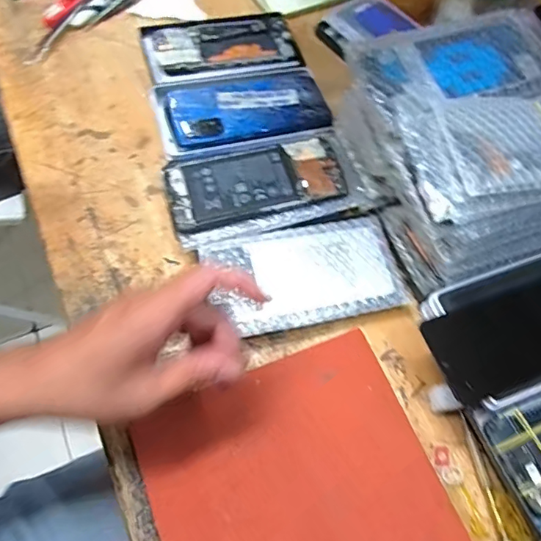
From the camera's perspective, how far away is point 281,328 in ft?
1.336

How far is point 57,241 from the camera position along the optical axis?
17.76 inches

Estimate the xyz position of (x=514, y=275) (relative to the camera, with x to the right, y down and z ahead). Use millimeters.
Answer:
(200, 4, 400)

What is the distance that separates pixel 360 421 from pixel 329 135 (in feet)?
0.922

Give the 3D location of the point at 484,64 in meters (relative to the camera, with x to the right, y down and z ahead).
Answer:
(0.177, -0.169, 0.406)

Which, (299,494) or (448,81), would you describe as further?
(448,81)

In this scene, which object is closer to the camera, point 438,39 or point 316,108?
point 438,39

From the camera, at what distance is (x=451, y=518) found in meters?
0.358

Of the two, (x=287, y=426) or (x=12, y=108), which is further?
(x=12, y=108)

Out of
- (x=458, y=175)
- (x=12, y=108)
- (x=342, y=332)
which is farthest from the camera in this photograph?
(x=12, y=108)

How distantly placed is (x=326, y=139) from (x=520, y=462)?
1.075 feet

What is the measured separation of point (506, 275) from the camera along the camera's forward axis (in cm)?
40.0

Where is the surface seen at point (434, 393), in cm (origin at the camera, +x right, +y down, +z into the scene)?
(13.1, 9.8, 39.0)

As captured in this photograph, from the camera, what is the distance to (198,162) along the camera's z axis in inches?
18.91

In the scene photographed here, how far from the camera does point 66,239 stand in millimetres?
455

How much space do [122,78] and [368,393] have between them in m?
0.417

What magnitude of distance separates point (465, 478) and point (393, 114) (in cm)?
28.4

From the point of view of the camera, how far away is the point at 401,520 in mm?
353

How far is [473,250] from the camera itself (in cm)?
38.0

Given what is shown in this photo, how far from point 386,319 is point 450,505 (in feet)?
0.508

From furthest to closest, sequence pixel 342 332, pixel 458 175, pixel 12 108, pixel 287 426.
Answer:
pixel 12 108, pixel 342 332, pixel 287 426, pixel 458 175

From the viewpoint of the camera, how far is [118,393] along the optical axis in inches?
11.43

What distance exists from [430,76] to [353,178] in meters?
0.112
